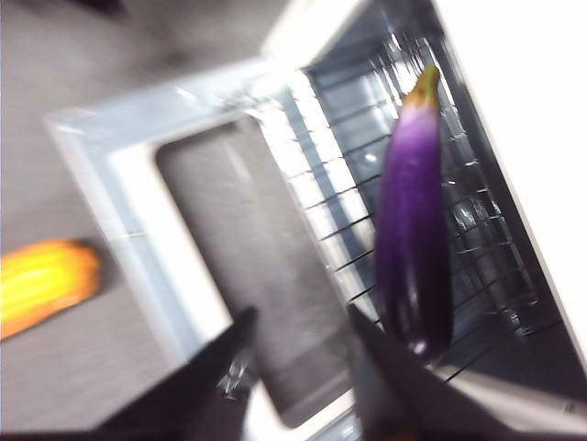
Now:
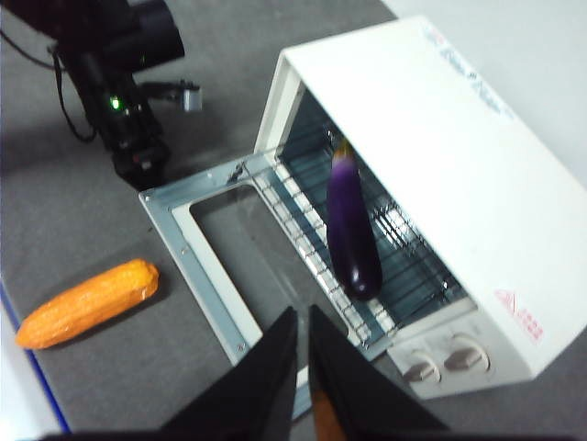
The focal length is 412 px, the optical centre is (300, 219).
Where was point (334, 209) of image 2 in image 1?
[395, 211]
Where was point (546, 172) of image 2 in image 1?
out of view
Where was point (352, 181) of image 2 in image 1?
[435, 160]
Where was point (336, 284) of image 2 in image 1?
[363, 288]
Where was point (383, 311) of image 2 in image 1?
hidden
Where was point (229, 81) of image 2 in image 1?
out of view
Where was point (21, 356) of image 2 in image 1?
out of view
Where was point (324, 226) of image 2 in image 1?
[358, 200]
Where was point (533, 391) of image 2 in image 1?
hidden
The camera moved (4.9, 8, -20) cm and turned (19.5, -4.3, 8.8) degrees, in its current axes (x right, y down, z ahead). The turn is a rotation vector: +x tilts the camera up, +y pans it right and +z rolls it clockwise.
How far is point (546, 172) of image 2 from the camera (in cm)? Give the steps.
In image 1: out of view, so can't triangulate
Estimated depth ≈ 42.2 cm
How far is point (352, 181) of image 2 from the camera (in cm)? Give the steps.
In image 1: (435, 160)
Lens distortion: small
Without the rotation = (435, 160) rotated by (-19.5, 4.3, -8.8) degrees = (470, 278)
Parallax in x = 470 − 352 = 118 px
Pixels from centre = 470 − 300 = 170 px
Depth = (focal length × move right − pixels from centre × move ahead) / parallax = (412 × 4.9 − 170 × (-20)) / 118 = (2018.8 − (-3400)) / 118 = 5418.8 / 118 = 45.9 cm
